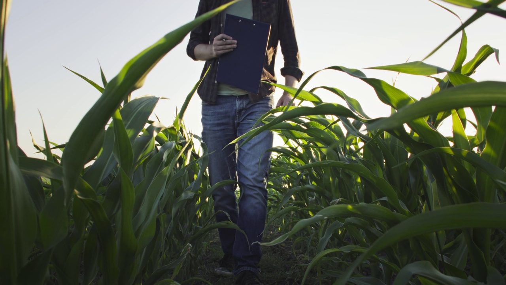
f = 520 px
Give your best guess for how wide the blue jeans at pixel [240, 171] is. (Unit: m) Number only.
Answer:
0.32
